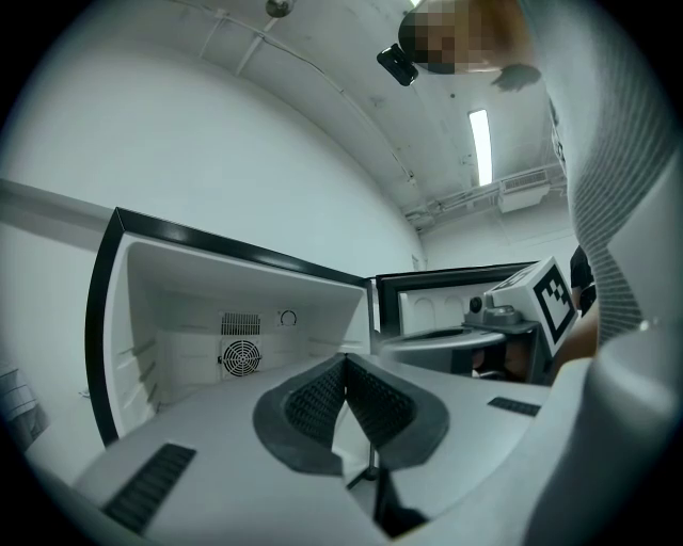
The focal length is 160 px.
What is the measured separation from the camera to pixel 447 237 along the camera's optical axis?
305.7 centimetres

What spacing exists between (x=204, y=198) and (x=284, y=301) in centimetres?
77.6

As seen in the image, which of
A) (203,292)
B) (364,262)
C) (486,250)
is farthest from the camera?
(486,250)

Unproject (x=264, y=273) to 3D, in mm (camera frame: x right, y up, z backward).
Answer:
(-100, -1, -192)

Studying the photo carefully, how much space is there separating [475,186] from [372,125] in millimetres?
2363

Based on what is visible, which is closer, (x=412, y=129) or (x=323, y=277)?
(x=323, y=277)

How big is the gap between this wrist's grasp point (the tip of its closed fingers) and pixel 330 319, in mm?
285

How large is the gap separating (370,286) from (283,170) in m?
1.195

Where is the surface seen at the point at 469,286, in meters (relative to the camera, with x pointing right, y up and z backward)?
(0.251, -0.027, -0.272)

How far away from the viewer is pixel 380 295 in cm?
31.2

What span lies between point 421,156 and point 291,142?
1980mm

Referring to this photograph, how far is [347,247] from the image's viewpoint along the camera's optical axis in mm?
1422

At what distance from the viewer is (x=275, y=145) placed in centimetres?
104.2

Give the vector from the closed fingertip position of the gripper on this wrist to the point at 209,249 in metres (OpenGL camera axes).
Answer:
(-0.149, 0.079, -0.030)

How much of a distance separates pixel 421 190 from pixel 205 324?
11.090 feet

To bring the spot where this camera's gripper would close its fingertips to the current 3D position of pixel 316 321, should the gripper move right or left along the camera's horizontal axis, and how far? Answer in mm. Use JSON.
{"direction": "left", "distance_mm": 80}

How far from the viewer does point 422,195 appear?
2528mm

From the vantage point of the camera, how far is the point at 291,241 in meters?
1.009

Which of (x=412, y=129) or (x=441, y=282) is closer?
(x=441, y=282)

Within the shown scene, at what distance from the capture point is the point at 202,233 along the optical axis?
0.445 ft

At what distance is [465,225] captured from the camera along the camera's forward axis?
2.844 metres

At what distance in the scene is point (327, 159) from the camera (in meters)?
1.519

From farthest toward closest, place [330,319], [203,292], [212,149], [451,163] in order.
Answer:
[451,163], [212,149], [330,319], [203,292]

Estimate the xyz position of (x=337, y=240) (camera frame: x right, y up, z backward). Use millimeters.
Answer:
(-46, 277, -1342)

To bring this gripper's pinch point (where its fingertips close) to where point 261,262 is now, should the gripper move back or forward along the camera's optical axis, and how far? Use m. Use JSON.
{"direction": "forward", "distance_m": 0.075}

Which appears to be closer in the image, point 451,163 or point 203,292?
point 203,292

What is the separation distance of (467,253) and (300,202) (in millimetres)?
3231
